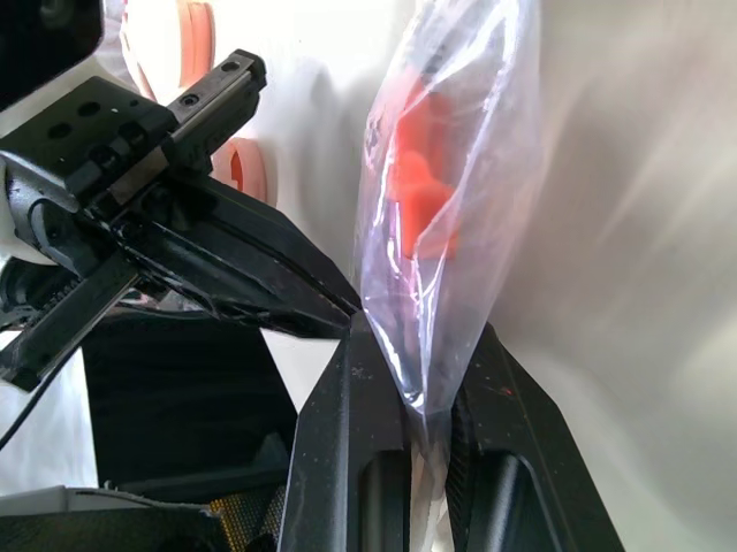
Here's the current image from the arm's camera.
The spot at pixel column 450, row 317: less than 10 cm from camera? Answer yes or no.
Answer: Yes
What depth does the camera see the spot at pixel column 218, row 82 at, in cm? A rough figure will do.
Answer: 14
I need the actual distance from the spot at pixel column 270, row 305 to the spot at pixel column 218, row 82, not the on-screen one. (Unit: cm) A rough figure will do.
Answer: 8
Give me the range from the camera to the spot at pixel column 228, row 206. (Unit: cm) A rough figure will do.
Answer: 12
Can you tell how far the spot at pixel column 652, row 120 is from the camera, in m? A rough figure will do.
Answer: 0.07
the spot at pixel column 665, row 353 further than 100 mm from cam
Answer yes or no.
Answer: No
